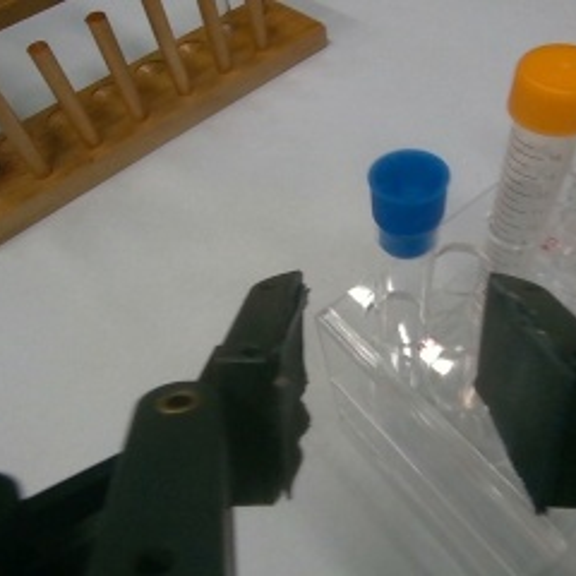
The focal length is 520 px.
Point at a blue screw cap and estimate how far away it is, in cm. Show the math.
Pixel: (409, 174)
Edge pixels: (408, 150), (408, 258)
Apparent span = 258 - 150 = 108 px
Real span ≈ 2.3 cm
Depth = focal length * real span / apparent span = 520 * 2.3 / 108 = 11.1 cm
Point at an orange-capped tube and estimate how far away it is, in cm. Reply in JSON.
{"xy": [565, 73], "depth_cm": 11.2}
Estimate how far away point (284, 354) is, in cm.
7.7
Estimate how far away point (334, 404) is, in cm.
20.2
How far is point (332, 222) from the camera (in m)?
0.26
